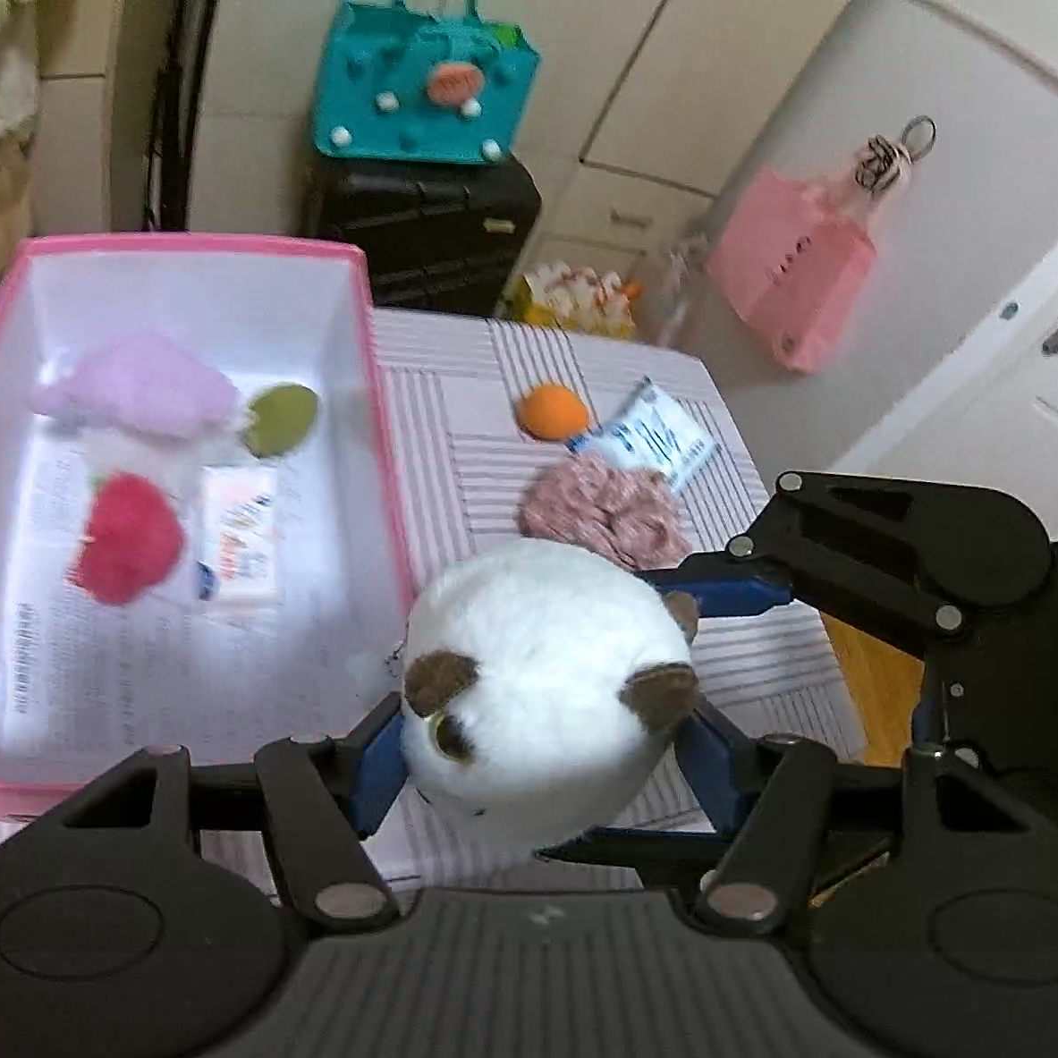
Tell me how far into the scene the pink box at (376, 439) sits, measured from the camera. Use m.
0.290 m
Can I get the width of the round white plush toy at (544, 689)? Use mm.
58 mm
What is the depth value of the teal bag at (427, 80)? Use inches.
27.1 in
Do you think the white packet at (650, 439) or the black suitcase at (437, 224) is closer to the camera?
The white packet
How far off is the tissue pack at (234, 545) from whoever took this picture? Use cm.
31.0 cm
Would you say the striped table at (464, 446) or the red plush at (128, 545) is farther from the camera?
The striped table
